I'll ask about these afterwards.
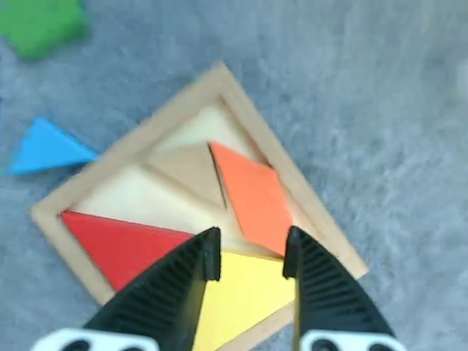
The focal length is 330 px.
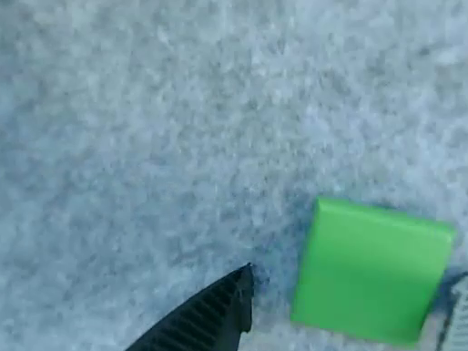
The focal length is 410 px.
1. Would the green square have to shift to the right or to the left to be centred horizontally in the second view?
left
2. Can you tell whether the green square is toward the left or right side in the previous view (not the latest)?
left
